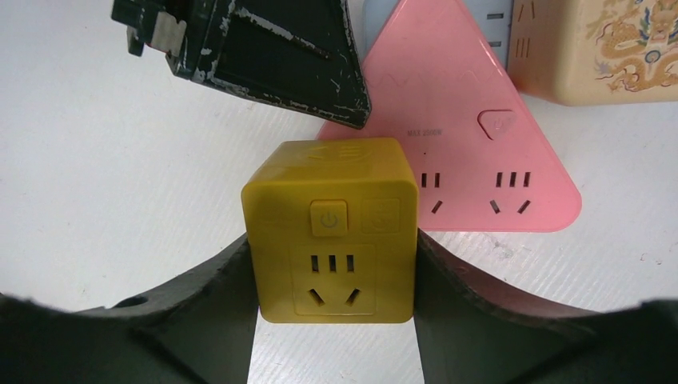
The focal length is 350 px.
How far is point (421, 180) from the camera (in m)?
0.181
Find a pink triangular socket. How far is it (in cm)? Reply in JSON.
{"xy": [472, 160], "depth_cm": 17.4}
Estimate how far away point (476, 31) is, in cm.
16.3
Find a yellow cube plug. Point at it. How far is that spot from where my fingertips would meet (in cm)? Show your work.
Where the fingertips would meet: at (336, 236), depth: about 14.9 cm
Yellow cube plug: at (332, 232), depth: about 11.3 cm
Ahead = object depth - fingertip depth = 11.3 - 14.9 = -3.6 cm
Right of the fingertips: about -0.1 cm
Down from the fingertips: about -0.6 cm
Total distance = sqrt(ahead^2 + right^2 + down^2) = sqrt((-3.6)^2 + (-0.1)^2 + (-0.6)^2) = 3.7 cm
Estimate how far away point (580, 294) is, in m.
0.211
